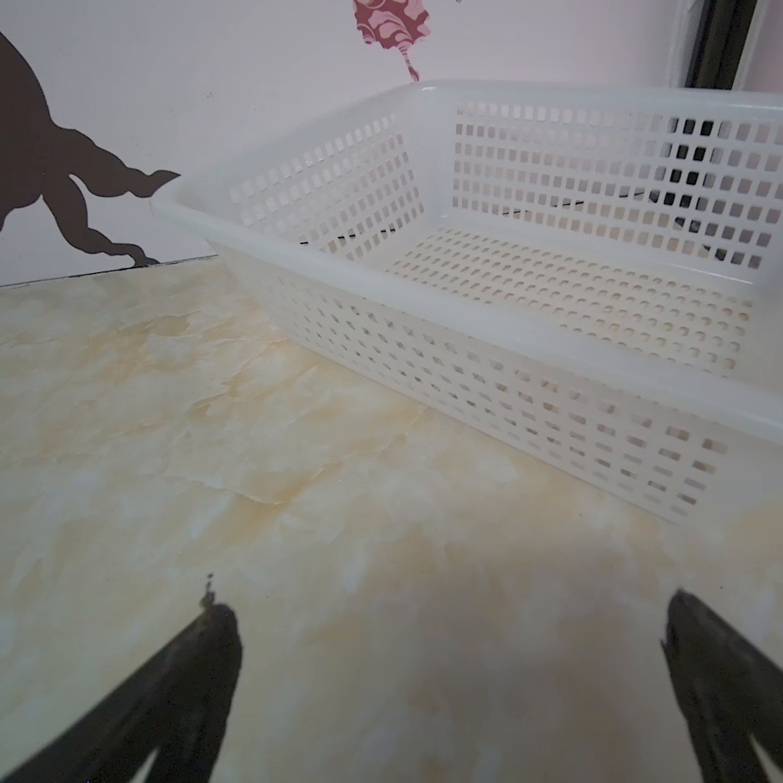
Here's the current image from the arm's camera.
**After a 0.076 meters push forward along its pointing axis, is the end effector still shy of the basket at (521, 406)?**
yes

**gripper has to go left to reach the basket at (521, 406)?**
no

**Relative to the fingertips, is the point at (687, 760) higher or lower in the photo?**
lower

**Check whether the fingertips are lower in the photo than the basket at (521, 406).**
yes

